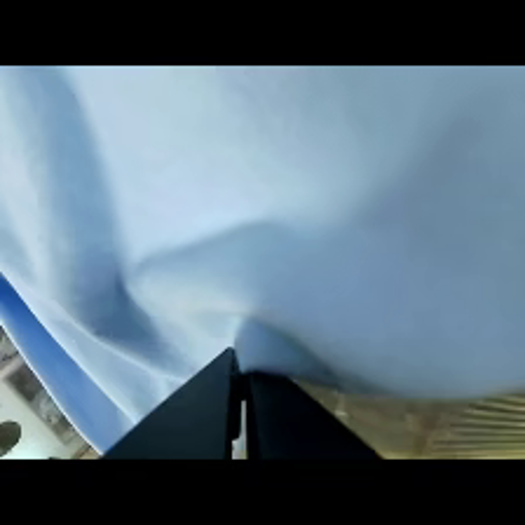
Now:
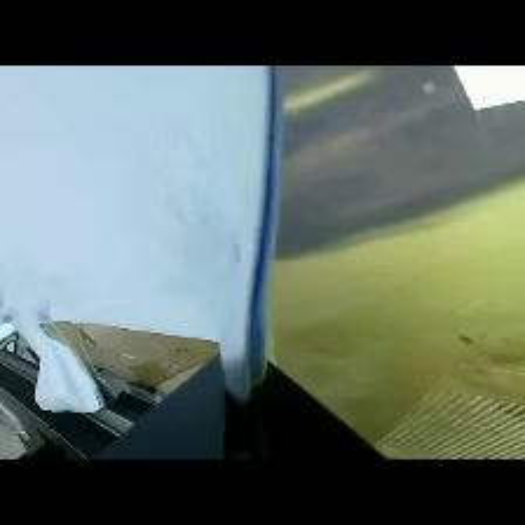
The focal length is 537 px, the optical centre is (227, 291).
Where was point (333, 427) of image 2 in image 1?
on the gripper
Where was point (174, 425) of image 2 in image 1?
on the gripper
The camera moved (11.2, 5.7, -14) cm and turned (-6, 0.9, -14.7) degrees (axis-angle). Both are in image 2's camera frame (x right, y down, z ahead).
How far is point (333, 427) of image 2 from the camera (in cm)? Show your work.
In image 1: it moves with the camera, so can't triangulate
Depth ~ 11.2 cm
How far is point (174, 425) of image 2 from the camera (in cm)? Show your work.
In image 1: it moves with the camera, so can't triangulate
Depth ~ 11.0 cm
